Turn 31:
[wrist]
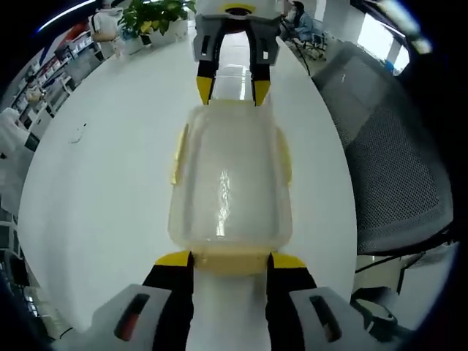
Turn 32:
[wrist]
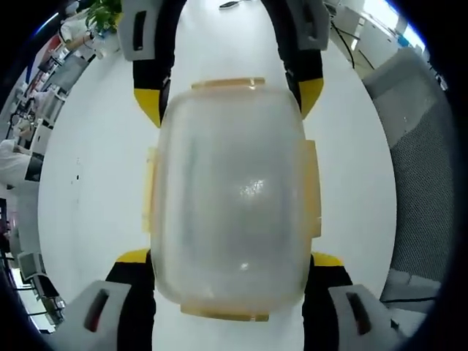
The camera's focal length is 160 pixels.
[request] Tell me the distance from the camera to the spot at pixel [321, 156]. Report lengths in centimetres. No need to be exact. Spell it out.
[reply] sixteen centimetres
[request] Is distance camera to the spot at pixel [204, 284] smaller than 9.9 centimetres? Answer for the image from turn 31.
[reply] nope
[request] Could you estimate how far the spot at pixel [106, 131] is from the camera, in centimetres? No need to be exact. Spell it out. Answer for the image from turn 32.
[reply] twenty-two centimetres
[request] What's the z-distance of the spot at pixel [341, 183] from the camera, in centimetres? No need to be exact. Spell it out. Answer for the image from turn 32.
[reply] fifteen centimetres
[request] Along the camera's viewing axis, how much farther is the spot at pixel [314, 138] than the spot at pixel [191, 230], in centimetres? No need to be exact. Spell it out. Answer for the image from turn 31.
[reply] eight centimetres
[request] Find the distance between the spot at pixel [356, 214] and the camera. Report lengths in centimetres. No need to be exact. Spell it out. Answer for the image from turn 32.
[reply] fourteen centimetres
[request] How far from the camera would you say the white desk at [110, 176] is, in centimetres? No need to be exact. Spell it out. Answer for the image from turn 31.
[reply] twenty centimetres
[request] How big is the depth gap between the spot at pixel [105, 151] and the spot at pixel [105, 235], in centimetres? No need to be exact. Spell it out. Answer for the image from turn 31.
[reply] six centimetres
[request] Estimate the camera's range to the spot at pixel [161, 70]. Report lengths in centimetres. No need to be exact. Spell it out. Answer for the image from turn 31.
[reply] thirty-three centimetres
